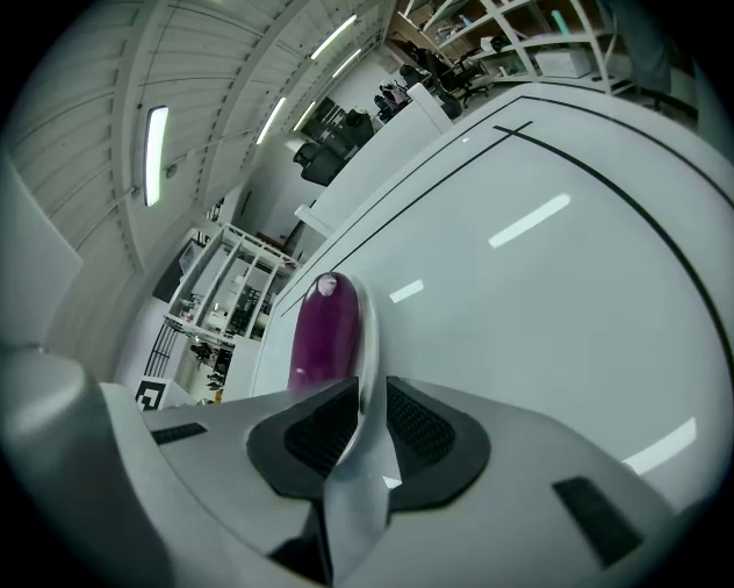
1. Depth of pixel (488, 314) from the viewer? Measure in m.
0.082 metres
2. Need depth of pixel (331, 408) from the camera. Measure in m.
0.077 metres
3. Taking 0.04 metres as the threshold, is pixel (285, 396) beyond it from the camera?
yes
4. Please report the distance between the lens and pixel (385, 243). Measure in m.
0.189 metres
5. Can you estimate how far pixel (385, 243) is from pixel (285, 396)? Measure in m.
0.168 metres
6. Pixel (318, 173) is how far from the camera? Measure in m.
1.462 metres
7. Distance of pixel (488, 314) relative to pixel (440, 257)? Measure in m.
0.056 metres
